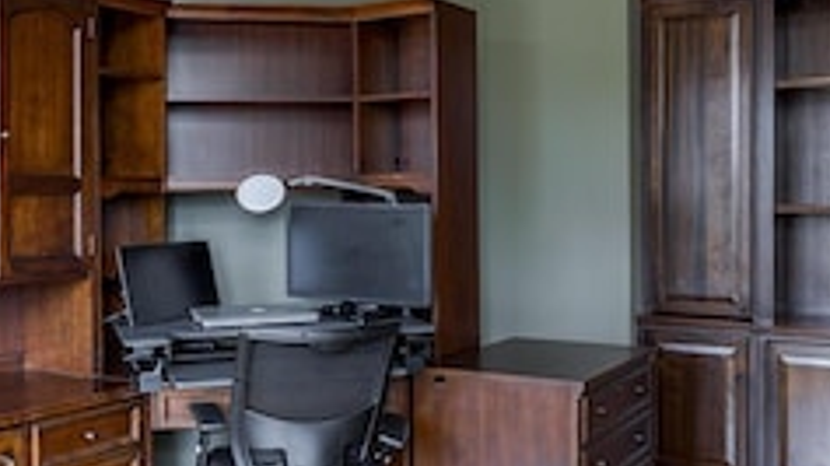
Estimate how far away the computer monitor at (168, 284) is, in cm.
371.4
